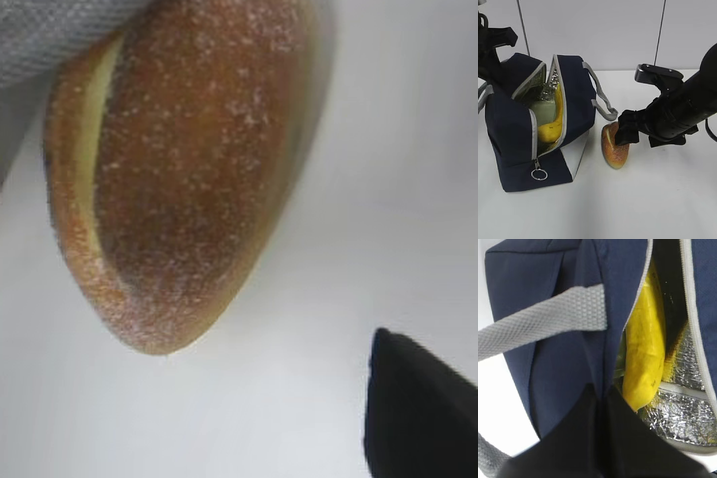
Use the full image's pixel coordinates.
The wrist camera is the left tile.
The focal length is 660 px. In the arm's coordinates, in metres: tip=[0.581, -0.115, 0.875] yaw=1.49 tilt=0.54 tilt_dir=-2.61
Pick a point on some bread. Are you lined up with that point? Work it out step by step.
Bread: at (183, 159)
Where the gripper would land: (262, 324)
Gap right in the image ≈ -0.007 m
Gap up in the image ≈ 0.046 m
Image right, in the arm's axes = (cos(yaw), sin(yaw)) = (cos(1.49), sin(1.49)) = (0.081, 0.997)
Image up, in the arm's axes = (-sin(yaw), cos(yaw)) = (-0.997, 0.081)
Move = gap right × image right + gap up × image up = -0.007 × (0.081, 0.997) + 0.046 × (-0.997, 0.081) = (-0.046, -0.003) m
Goal = tip + move = (0.581, -0.115) + (-0.046, -0.003) = (0.535, -0.118) m
Distance to move = √((-0.046)² + (-0.003)²) = 0.046 m
Lined up (within 0.02 m)? 0.046 ≥ 0.02, so no
